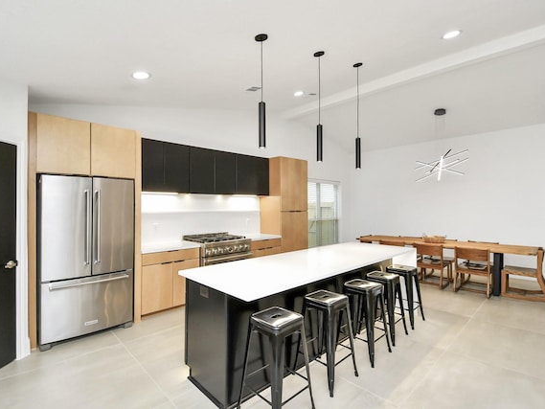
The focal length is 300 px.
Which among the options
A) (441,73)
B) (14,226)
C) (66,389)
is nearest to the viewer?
(66,389)

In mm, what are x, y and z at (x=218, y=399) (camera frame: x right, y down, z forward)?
(-393, 1423, 2150)

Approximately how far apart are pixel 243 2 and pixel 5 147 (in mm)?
2429

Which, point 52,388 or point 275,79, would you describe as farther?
point 275,79

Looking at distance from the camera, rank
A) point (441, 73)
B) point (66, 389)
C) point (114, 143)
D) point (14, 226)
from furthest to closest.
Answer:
point (441, 73) → point (114, 143) → point (14, 226) → point (66, 389)

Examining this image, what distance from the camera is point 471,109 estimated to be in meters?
5.39

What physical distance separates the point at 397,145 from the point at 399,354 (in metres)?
5.47

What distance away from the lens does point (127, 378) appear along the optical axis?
2438 millimetres

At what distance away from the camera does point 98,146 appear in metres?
3.25

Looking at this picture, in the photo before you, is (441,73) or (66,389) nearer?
(66,389)

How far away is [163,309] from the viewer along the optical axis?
3916 mm

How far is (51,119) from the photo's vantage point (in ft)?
9.67

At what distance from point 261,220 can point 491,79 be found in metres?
4.33

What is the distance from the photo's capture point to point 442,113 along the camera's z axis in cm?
560

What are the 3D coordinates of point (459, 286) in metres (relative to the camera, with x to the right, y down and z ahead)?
(3.18, 1.41, 5.18)

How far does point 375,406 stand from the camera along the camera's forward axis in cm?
217

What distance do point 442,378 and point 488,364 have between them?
59 cm

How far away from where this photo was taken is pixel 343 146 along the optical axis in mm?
7705

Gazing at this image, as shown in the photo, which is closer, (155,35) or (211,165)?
(155,35)

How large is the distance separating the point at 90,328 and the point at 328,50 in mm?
3899

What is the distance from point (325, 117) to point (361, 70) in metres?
2.58

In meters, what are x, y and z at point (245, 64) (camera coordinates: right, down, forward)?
(-0.29, -1.48, 3.14)

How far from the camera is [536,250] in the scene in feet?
14.9
